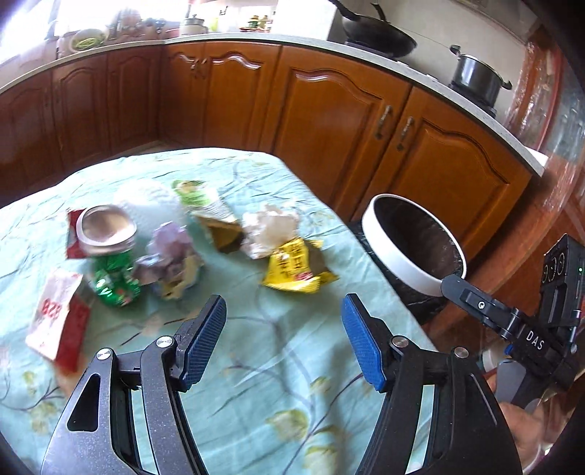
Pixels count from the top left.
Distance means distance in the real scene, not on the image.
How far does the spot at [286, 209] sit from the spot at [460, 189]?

about 55.8cm

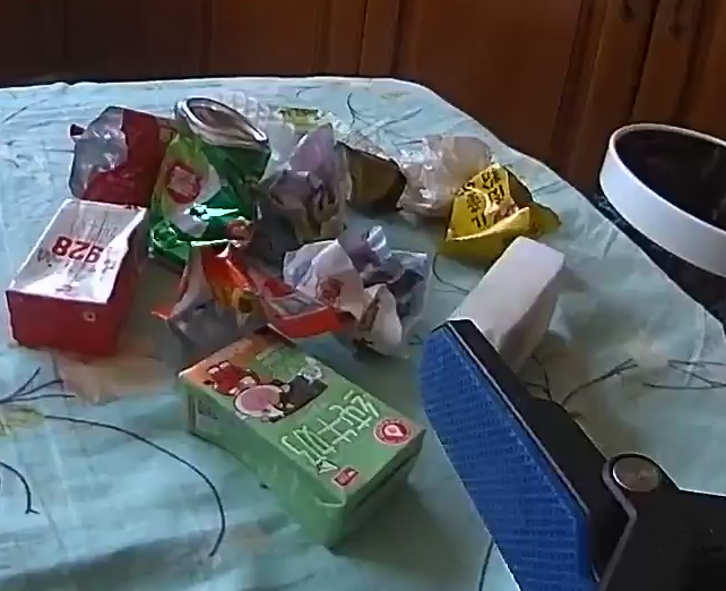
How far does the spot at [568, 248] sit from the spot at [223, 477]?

about 27.8cm

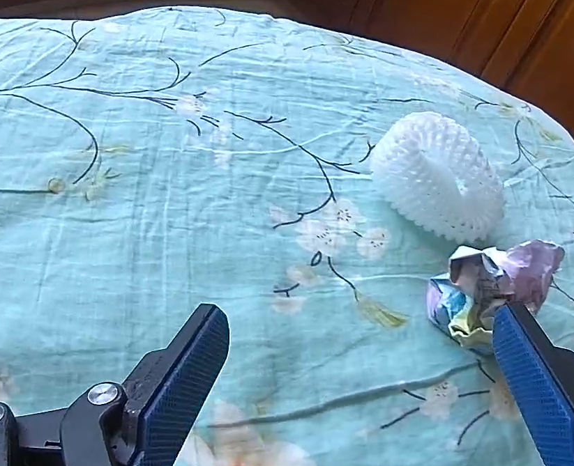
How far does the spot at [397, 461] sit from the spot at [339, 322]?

about 7.2cm

